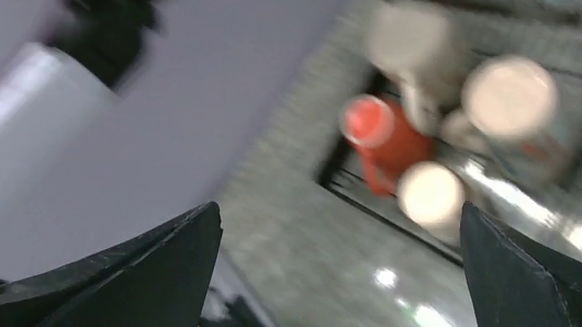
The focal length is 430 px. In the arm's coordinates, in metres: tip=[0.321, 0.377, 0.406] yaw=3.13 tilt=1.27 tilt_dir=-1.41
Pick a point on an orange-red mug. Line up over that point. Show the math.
Orange-red mug: at (378, 128)
Spot straight below the gripper: (534, 284)
Error right in the image ≈ -0.120 m
Error up in the image ≈ 0.162 m
Image right, in the arm's axes = (cos(yaw), sin(yaw)) = (cos(3.13), sin(3.13)) = (-1.000, 0.012)
Image up, in the arm's axes = (-sin(yaw), cos(yaw)) = (-0.012, -1.000)
Move = error right · image right + error up · image up = -0.120 · (-1.000, 0.012) + 0.162 · (-0.012, -1.000) = (0.118, -0.163) m
Goal = tip + move = (0.321, 0.377) + (0.118, -0.163) = (0.439, 0.214) m
Distance to move = √(0.118² + (-0.163)²) = 0.201 m
Already lined up (within 0.02 m)? 0.201 ≥ 0.02, so no
